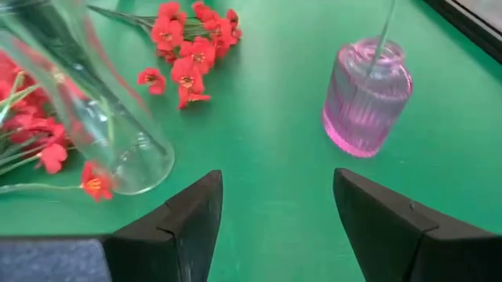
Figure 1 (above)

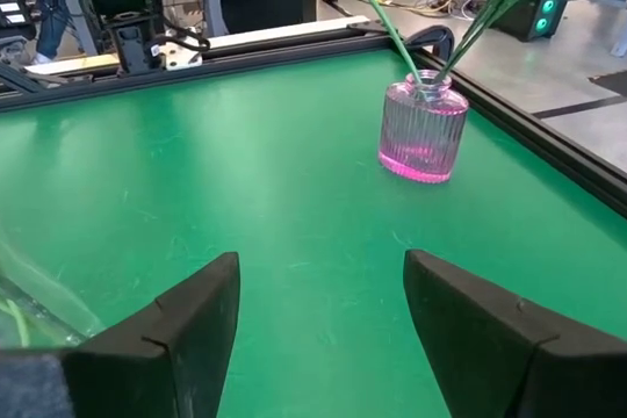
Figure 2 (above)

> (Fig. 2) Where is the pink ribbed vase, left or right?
right
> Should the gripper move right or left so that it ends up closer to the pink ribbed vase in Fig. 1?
right
